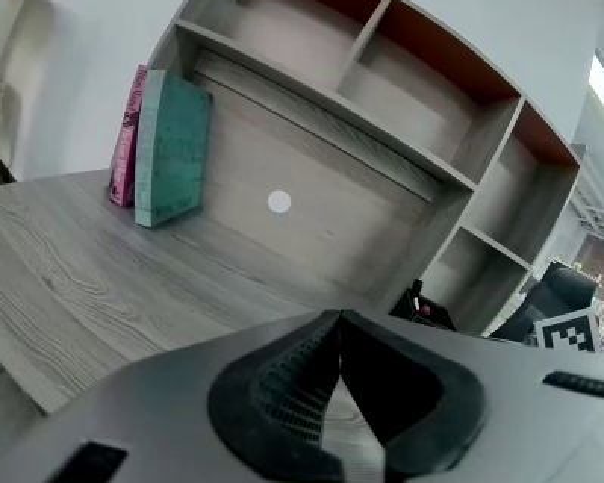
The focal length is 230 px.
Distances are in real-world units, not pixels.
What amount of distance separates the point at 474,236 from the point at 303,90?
21.00 inches

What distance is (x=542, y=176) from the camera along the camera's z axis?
37.7cm

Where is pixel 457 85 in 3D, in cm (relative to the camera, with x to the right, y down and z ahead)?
(33.8, -33.6, 35.3)

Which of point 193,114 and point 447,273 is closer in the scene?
point 193,114

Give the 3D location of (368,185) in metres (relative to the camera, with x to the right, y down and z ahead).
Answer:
(0.143, -0.120, 0.466)

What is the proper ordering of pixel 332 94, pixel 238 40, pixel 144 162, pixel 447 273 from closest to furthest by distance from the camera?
pixel 332 94 < pixel 144 162 < pixel 238 40 < pixel 447 273

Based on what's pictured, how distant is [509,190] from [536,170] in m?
0.111

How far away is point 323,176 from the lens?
1.540ft

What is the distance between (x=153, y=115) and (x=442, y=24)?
493mm

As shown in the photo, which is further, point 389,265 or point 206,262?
point 389,265

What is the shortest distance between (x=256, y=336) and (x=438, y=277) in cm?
58.4

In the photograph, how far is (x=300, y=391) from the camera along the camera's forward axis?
0.273 feet

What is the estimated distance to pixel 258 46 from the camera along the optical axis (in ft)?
1.241

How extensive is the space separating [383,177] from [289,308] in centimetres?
32.5

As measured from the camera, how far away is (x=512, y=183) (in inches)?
16.62

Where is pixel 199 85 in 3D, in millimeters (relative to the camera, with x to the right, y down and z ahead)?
(-241, -332, 419)

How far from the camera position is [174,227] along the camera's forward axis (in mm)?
421

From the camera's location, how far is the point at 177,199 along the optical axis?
426mm

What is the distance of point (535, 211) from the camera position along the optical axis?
1.266 ft

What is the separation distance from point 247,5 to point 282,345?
2.022ft

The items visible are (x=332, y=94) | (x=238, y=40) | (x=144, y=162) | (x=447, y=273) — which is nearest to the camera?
(x=332, y=94)

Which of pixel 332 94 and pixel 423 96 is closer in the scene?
pixel 332 94

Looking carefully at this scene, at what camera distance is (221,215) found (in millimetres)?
525
